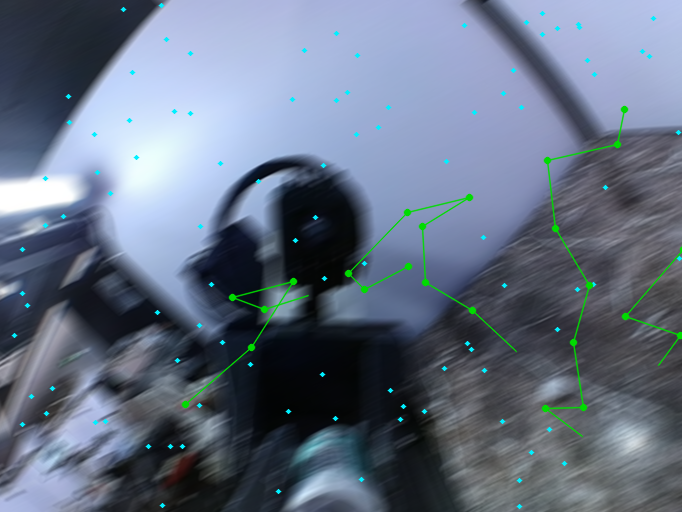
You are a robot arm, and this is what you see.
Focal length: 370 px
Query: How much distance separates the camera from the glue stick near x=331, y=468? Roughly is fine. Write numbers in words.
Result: Seventy-one millimetres.
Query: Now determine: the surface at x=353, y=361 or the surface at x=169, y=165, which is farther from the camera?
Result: The surface at x=169, y=165.
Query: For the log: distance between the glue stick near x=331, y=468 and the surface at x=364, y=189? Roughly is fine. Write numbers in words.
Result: Six hundred ninety-three millimetres.
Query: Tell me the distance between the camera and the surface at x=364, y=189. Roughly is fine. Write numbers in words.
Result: Seven hundred thirty-six millimetres.
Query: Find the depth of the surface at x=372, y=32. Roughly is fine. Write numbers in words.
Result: Six hundred sixty-nine millimetres.
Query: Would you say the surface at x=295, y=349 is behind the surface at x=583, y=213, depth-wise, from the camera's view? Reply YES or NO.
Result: NO.
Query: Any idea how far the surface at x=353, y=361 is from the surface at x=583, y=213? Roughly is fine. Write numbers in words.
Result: Six hundred fifteen millimetres.
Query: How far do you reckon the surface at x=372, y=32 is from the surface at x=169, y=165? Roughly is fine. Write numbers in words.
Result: Five hundred eleven millimetres.
